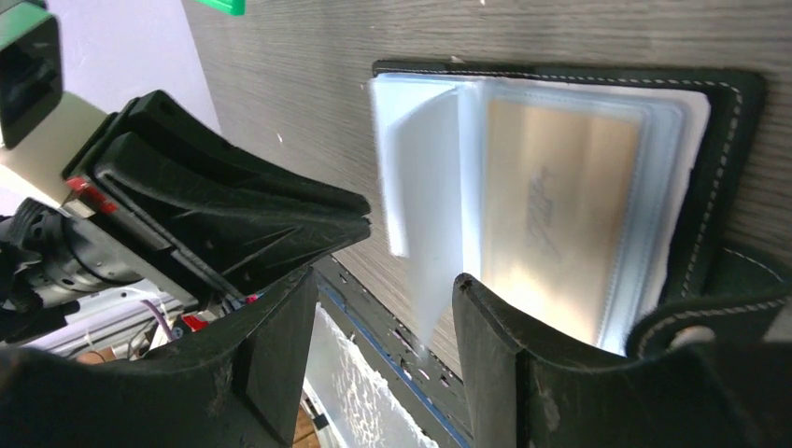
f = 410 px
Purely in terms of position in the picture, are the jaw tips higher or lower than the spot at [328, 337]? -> higher
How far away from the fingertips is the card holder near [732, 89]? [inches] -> 4.4 inches
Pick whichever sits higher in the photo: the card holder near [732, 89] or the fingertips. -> the card holder near [732, 89]
